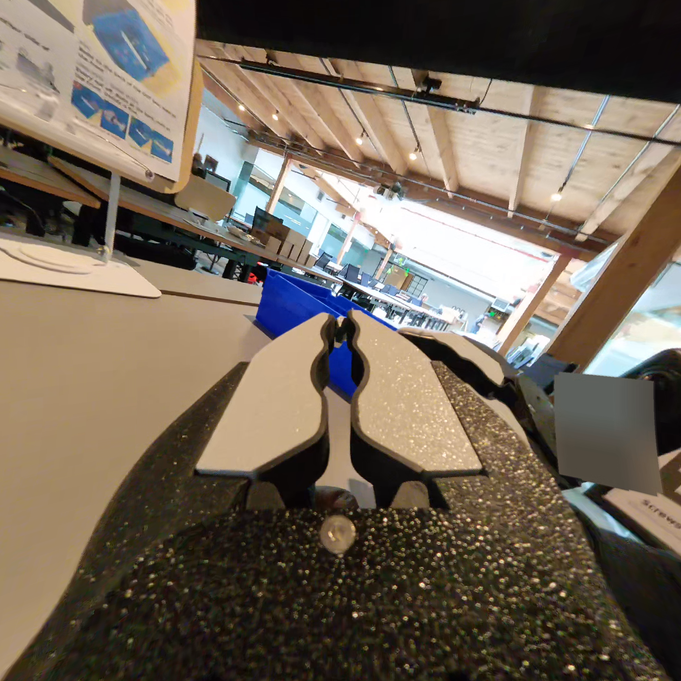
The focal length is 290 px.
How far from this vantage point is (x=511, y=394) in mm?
197

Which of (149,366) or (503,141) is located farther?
(503,141)

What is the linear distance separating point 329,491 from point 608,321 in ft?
5.722

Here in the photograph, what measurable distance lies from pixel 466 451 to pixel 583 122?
15.310 feet

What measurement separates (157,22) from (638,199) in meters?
5.529

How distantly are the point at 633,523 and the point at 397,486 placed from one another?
0.776 metres

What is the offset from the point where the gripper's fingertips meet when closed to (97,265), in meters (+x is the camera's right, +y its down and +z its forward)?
(-0.374, -0.106, 0.295)

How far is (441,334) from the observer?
17.7 centimetres

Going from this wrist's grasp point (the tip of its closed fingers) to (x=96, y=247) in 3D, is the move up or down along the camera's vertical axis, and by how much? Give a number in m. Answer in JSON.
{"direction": "up", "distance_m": 0.789}

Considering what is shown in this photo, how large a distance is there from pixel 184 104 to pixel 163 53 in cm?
6.1

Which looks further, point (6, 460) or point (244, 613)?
point (6, 460)

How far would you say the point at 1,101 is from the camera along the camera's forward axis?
30.7cm

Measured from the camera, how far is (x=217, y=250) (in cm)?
198.7

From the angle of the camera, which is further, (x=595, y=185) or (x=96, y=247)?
(x=595, y=185)

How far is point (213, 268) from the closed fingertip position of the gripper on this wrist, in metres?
4.851

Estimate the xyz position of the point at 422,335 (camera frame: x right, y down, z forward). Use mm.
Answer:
(48, -3, 167)

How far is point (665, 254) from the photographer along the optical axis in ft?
4.199

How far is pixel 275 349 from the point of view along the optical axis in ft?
0.335

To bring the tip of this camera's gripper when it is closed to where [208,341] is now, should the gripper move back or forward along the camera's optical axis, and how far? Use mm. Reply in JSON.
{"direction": "forward", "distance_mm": 249}

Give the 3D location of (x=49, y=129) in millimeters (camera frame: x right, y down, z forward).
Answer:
(-346, -251, 340)

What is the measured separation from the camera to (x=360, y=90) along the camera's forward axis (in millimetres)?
3660

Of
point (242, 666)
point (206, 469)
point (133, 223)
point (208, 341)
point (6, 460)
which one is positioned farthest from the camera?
point (133, 223)

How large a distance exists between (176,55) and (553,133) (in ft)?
15.111

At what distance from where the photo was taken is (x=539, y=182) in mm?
4528

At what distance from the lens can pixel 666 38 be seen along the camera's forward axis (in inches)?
56.73

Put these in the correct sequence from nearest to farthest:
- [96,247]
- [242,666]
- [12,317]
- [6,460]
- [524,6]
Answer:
[242,666] → [6,460] → [12,317] → [524,6] → [96,247]

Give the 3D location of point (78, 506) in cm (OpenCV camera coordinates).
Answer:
(-14.0, 8.9, 15.2)
